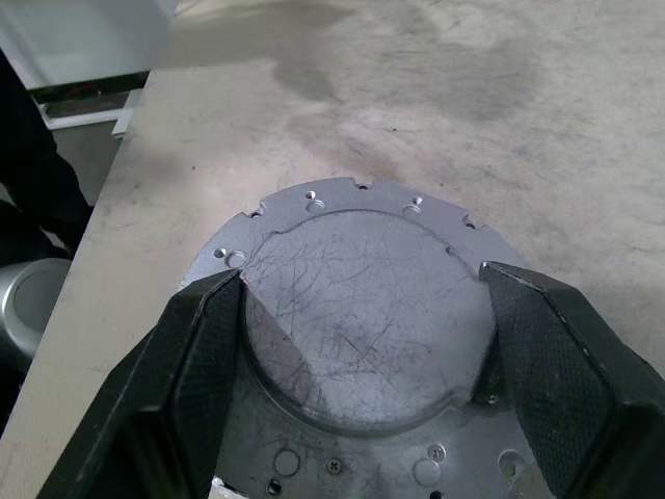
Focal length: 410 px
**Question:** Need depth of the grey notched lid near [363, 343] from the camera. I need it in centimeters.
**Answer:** ~8.9cm.

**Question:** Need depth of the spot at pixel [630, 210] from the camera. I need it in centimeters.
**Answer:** ~15.0cm.

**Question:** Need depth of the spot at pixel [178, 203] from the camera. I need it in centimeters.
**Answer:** ~18.4cm.

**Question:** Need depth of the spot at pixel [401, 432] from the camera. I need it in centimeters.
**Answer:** ~8.1cm.

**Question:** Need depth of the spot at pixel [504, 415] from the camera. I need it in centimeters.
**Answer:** ~8.4cm.

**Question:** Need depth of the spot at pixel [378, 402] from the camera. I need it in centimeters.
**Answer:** ~8.2cm.

